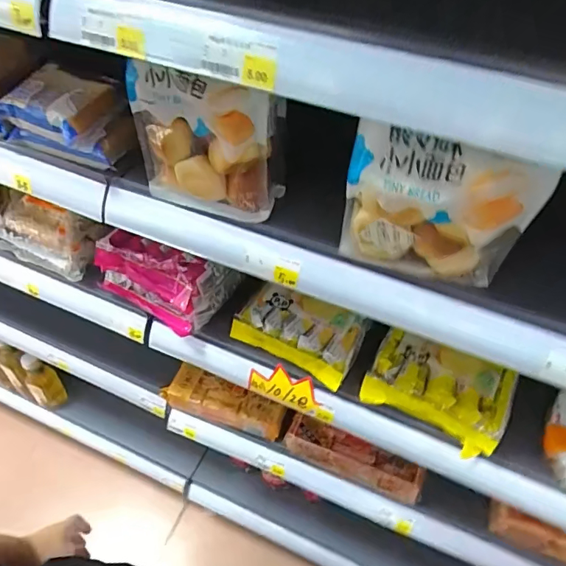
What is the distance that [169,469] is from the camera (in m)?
1.22

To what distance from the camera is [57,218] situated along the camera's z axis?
0.73 meters

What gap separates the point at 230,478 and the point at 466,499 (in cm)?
62.8

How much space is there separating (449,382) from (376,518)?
14.37 inches

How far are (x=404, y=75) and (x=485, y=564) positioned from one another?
80.4cm

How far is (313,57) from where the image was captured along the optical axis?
322mm

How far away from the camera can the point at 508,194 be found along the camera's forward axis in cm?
33.2

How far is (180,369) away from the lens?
2.941ft

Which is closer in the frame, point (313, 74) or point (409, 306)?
point (313, 74)

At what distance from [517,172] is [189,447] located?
3.657 feet

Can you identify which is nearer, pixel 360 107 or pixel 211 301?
pixel 360 107

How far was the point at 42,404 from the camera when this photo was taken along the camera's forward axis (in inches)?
50.20

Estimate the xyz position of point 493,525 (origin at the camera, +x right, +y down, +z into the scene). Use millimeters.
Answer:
(342, 394, 752)

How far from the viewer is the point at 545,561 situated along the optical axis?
2.416 feet

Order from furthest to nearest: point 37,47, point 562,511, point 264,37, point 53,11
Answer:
point 562,511 → point 37,47 → point 53,11 → point 264,37

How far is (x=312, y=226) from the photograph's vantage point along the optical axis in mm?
466

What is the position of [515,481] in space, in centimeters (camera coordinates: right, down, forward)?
(28.8, 24.6, 57.3)

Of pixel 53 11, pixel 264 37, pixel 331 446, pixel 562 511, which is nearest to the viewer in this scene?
pixel 264 37

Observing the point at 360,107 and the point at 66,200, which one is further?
the point at 66,200

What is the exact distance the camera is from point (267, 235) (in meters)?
0.47

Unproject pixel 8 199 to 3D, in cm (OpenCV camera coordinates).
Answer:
(-46.1, -14.0, 77.5)

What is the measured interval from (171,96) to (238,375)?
0.40 meters

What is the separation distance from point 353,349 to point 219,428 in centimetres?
37.5
